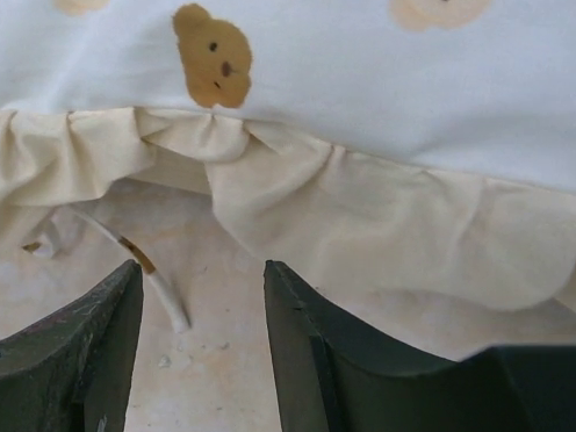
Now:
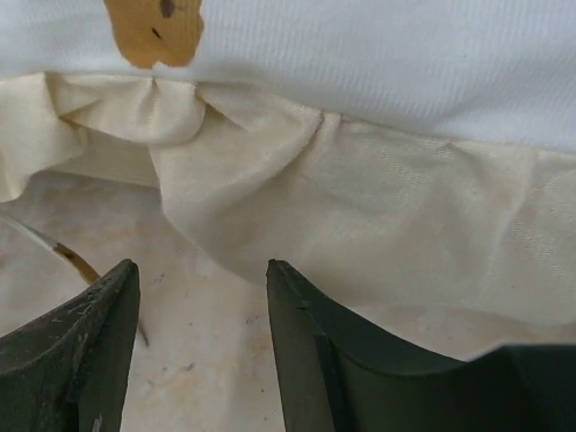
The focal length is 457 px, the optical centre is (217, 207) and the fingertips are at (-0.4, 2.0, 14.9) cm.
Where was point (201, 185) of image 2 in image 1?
[244, 193]
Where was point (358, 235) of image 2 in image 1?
[359, 235]
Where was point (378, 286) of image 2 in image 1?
[374, 274]
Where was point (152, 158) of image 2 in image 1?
[207, 171]
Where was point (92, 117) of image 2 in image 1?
[163, 139]
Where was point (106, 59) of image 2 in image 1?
[179, 99]
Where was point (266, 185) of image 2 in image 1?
[292, 195]
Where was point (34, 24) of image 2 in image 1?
[129, 74]
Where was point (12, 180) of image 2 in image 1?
[98, 183]
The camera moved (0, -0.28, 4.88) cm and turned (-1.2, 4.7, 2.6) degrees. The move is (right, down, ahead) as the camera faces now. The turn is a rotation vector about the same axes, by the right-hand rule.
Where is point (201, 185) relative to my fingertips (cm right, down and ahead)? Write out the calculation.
Match in image 1: (244, 193)
Lens distortion: small
Without the rotation = (244, 193) rotated by (1.2, -4.7, -2.6) degrees = (206, 183)
Parallax in x = 206 - 201 = 5 px, too small to triangulate
Estimated depth: about 13.7 cm
Right of the camera = (x - centre x) * depth / focal length = (201 - 217) * 13.7 / 457 = -0.5 cm
Down from the camera = (y - centre y) * depth / focal length = (185 - 207) * 13.7 / 457 = -0.7 cm
From the fingertips = (right, down, depth) - fingertips = (-0.5, -0.7, 13.7) - (-0.4, 2.0, 14.9) = (-0.1, -2.7, -1.2) cm
If I closed now, would that point be between the fingertips? no
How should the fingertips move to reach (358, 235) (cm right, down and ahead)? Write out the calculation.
Match in image 1: (359, 235)
Lens distortion: small
Without the rotation = (359, 235) rotated by (1.2, -4.7, -2.6) degrees = (320, 219)
Parallax in x = 320 - 358 = -38 px
Pixels from centre = 320 - 217 = 103 px
Depth = (focal length * move right - pixels from centre * move ahead) / parallax = (457 * 0 - 103 * 4.88) / (-38) = (0 - 502.64) / (-38) = -502.64 / (-38) = 13.2 cm
Right of the camera = (x - centre x) * depth / focal length = (358 - 217) * 13.2 / 457 = 4.1 cm
Down from the camera = (y - centre y) * depth / focal length = (235 - 207) * 13.2 / 457 = 0.8 cm
From the fingertips = (right, down, depth) - fingertips = (4.1, 0.8, 13.2) - (-0.4, 2.0, 14.9) = (4.5, -1.2, -1.7) cm
If I closed now, would that point be between the fingertips? no
